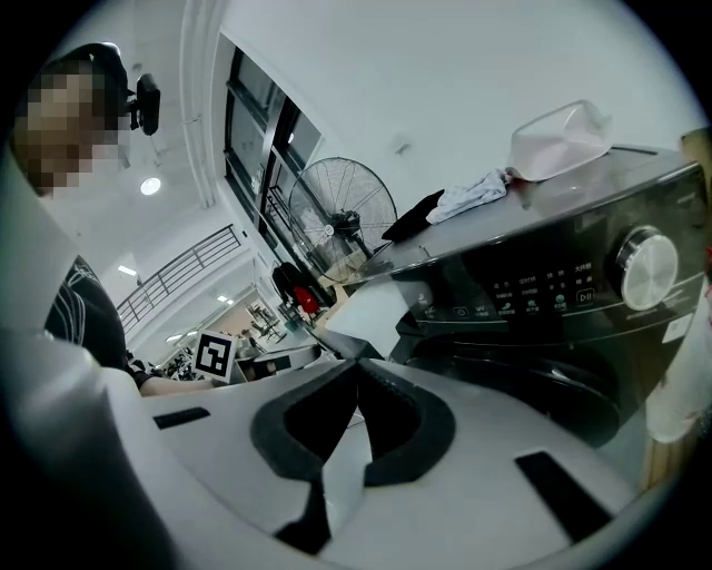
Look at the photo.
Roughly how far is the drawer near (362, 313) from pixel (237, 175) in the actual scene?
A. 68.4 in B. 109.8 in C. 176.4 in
C. 176.4 in
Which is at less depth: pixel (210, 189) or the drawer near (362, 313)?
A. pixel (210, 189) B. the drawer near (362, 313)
B. the drawer near (362, 313)
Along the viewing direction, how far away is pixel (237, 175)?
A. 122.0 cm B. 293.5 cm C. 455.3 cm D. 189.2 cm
B. 293.5 cm
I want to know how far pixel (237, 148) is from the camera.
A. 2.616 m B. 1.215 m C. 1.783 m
A. 2.616 m
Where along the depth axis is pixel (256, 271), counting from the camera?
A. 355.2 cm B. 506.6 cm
B. 506.6 cm
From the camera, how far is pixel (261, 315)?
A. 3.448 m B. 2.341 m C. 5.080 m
C. 5.080 m
